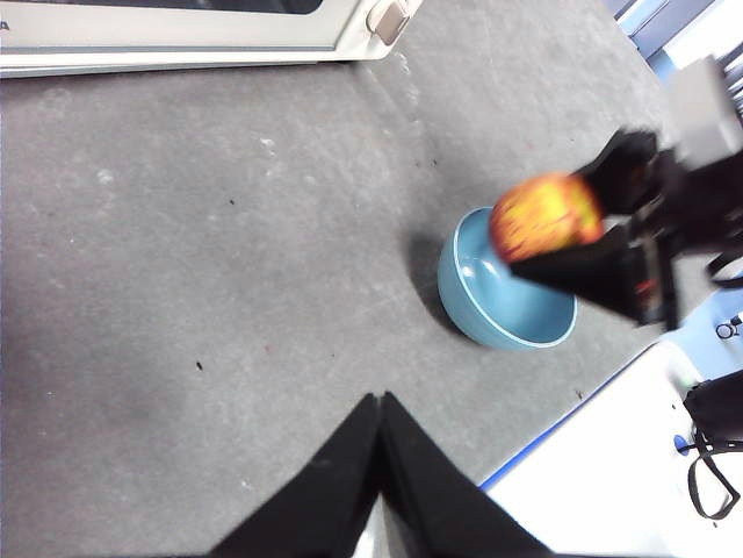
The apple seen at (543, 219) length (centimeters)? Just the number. 6.9
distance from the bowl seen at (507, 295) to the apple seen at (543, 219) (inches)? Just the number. 5.8
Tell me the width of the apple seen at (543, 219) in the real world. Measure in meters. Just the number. 0.049
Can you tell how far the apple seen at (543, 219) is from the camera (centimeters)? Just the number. 32.6
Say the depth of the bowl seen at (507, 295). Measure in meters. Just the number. 0.464
